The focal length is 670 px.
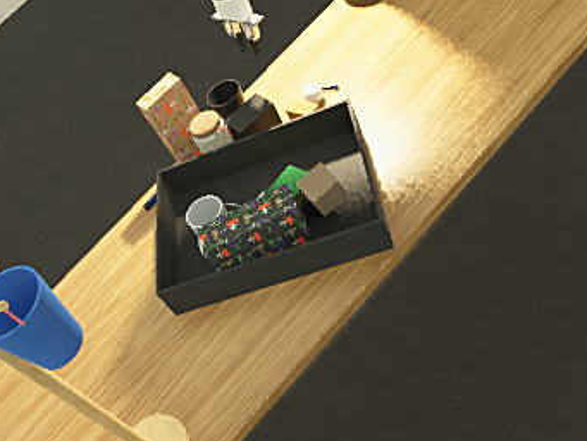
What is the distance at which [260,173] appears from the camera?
1.329 m

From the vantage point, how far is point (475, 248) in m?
2.015

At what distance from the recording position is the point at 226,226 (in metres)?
1.129

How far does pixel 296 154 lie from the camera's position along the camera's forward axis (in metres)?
1.325

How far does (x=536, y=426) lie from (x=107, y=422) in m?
1.145

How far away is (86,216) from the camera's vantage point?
272.7 cm

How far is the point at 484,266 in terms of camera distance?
6.470ft

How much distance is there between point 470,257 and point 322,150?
0.864 metres

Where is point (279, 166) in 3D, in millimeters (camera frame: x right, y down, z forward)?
(-28, -105, 1322)

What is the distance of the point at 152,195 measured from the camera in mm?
1409

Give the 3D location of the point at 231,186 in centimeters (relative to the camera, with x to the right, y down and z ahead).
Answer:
(-12.4, -6.6, 133.5)

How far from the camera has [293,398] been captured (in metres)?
1.915
